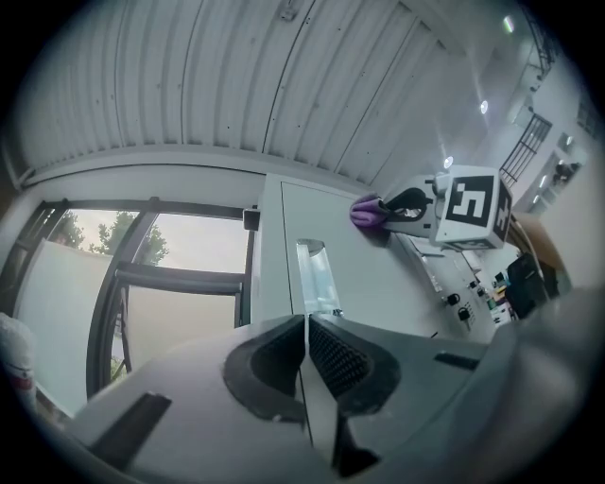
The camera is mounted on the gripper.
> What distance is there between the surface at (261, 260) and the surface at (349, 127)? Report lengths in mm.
1408mm
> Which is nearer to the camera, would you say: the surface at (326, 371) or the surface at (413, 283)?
the surface at (326, 371)
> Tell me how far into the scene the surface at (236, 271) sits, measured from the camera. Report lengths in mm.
905mm
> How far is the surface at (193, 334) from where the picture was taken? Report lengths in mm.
618mm
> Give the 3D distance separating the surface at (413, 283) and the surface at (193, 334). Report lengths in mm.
1040mm
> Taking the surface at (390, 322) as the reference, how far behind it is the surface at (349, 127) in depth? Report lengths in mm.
862mm
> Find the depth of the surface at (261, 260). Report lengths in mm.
152mm
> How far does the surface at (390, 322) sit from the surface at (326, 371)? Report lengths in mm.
124mm
